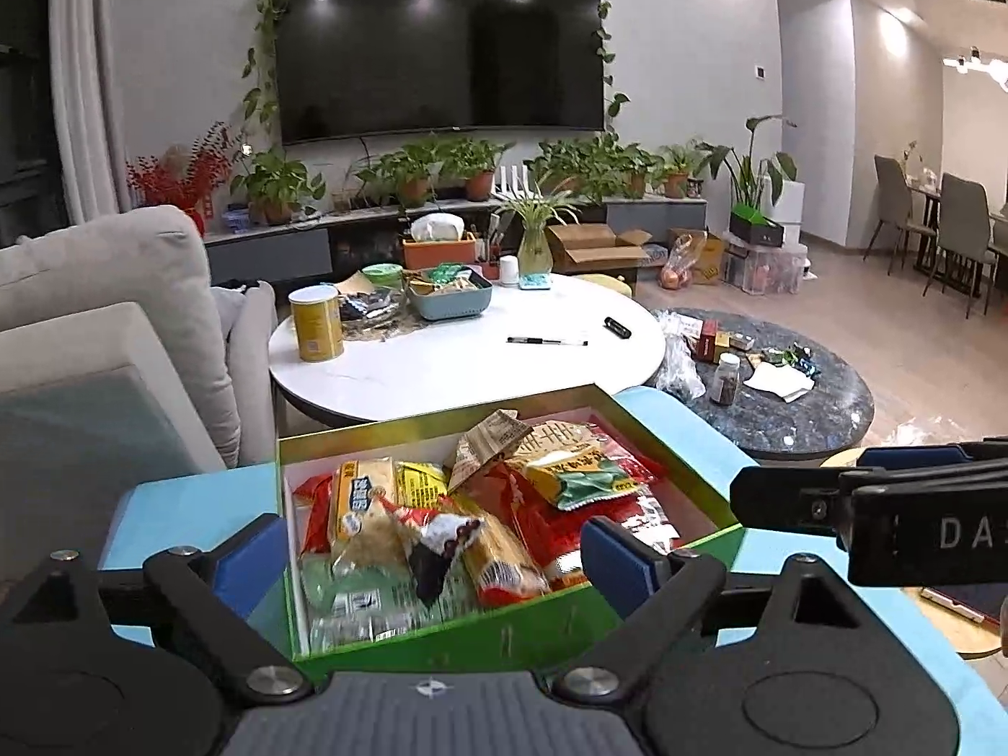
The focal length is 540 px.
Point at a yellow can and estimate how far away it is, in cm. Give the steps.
Position in the image: (316, 303)
Opposite edges: (311, 286), (325, 360)
Size in the image = sqrt((325 - 311)^2 + (360 - 286)^2) = 75 px
True size ≈ 13.3 cm
Depth = focal length * true size / size in the image = 540 * 13.3 / 75 = 95.8 cm
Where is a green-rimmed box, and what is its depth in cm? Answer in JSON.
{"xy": [545, 632], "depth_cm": 27.1}
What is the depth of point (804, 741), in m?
0.040
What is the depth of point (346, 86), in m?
2.143
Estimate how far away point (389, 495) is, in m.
0.339
